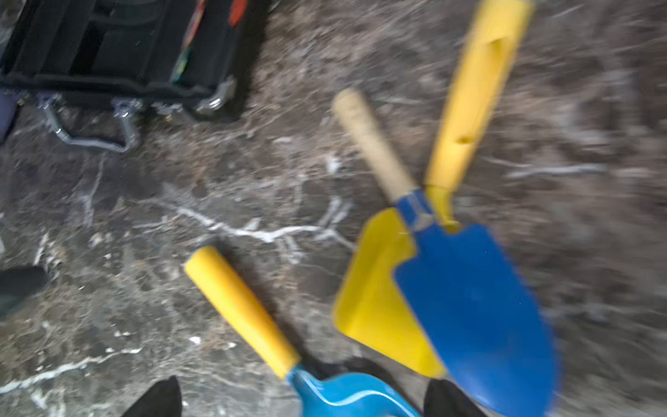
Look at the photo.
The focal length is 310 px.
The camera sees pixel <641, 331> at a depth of 18.0cm.
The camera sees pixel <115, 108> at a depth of 25.0cm.
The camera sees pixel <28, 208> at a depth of 28.5cm.
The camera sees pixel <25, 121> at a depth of 31.9cm.
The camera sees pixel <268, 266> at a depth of 22.4cm.
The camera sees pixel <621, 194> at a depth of 19.8cm.
